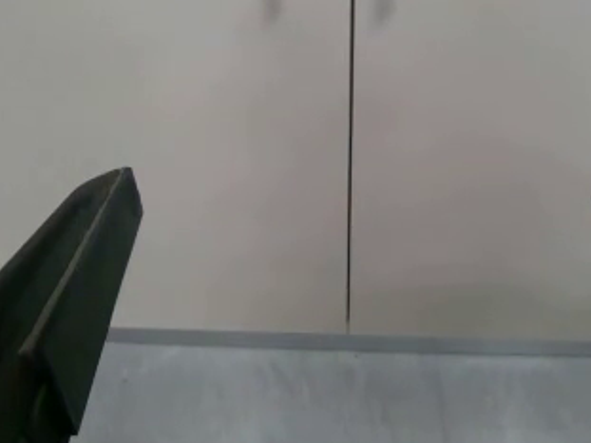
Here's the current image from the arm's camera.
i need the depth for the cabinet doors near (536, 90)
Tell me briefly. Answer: 18.7 inches from the camera.
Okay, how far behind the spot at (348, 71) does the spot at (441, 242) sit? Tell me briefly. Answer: About 5.1 inches.
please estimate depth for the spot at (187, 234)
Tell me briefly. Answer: Roughly 24.1 inches from the viewpoint.
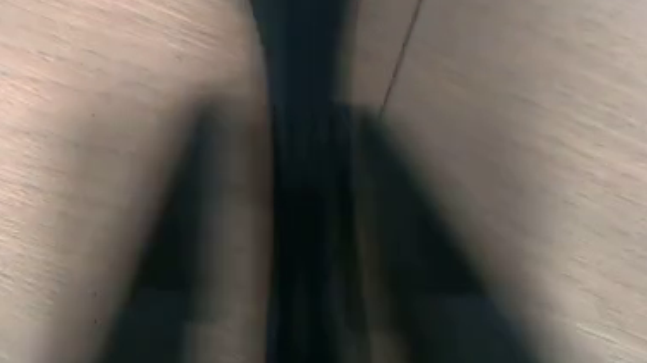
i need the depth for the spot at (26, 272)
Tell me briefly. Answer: 4.6 inches from the camera.
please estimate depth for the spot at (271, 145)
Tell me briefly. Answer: Roughly 4.6 inches from the viewpoint.
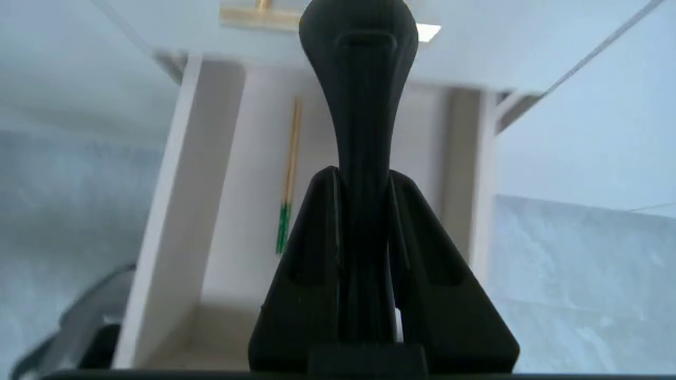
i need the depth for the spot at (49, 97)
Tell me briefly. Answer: 21.2 inches from the camera.
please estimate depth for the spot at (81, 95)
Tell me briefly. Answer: Roughly 20.1 inches from the viewpoint.
